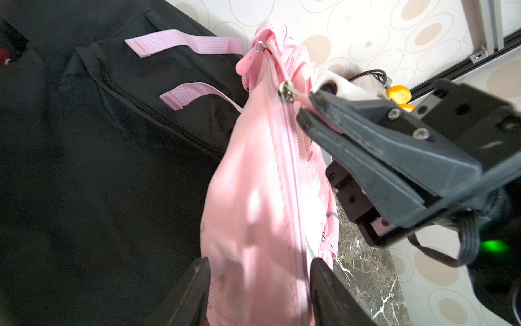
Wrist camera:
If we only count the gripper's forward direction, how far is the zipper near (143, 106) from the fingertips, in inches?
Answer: 6.2 in
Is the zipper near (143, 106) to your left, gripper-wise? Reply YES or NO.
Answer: YES
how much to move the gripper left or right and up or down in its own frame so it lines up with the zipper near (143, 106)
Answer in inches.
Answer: left by 5.3 in; up by 1.8 in
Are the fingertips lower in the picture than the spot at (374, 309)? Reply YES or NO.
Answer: NO
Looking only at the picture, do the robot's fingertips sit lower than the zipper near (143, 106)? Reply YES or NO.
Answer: YES
